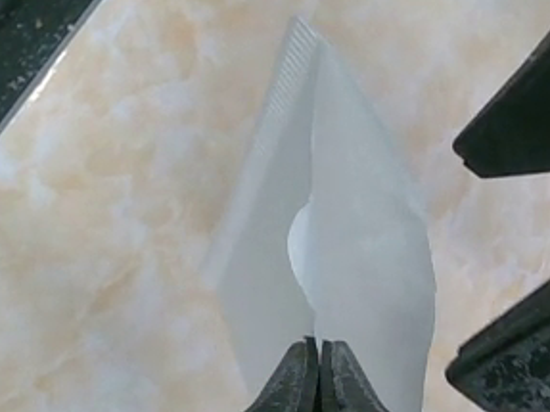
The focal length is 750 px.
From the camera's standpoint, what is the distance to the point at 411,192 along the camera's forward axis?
0.341 meters

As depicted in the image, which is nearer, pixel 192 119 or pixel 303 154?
pixel 192 119

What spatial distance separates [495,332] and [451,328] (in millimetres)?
268

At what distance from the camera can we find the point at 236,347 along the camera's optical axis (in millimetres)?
320

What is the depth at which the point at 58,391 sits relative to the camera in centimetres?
29.0

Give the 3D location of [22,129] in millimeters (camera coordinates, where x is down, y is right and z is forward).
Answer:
(-26, -87, 269)

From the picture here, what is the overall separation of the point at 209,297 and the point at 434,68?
0.142 metres

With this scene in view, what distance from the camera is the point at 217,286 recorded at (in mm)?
312

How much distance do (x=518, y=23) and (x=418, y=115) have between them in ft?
0.228

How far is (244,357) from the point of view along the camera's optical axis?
12.71 inches

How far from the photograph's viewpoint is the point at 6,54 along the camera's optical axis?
263 mm

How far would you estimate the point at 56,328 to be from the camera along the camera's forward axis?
28.6 cm

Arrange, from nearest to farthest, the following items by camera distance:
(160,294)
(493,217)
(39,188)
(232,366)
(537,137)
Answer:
(537,137), (39,188), (160,294), (232,366), (493,217)

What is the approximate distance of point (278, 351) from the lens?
329mm

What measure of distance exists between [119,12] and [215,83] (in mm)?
43

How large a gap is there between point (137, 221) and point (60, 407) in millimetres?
78

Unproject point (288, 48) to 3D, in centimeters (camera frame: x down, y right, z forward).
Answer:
(-6.2, 0.6, 30.6)

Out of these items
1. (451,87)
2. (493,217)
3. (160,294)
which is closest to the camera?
(160,294)

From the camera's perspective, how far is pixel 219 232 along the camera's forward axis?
30.8 centimetres

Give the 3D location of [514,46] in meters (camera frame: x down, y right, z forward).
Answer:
(-0.076, 0.114, 0.355)

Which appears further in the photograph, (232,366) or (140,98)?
(232,366)

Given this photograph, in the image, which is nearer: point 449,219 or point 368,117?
point 368,117

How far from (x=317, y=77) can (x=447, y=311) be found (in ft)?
0.448
